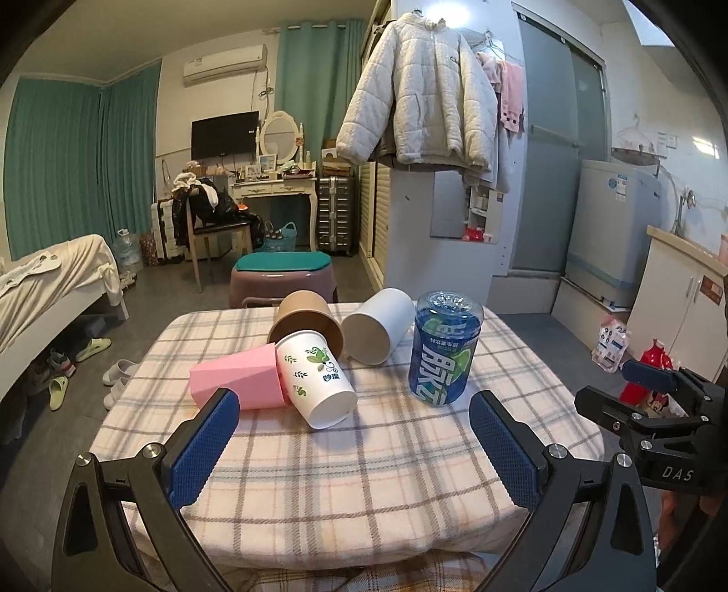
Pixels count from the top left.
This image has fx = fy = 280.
After a pan to centre the pink cup @ (237,380) that stops halfway, on which side of centre does the pink cup @ (237,380) remain, right or left? left
Which side edge of the image, left or right, would the pink cup @ (237,380) reach first if pushed sideways along the shortest route out? left
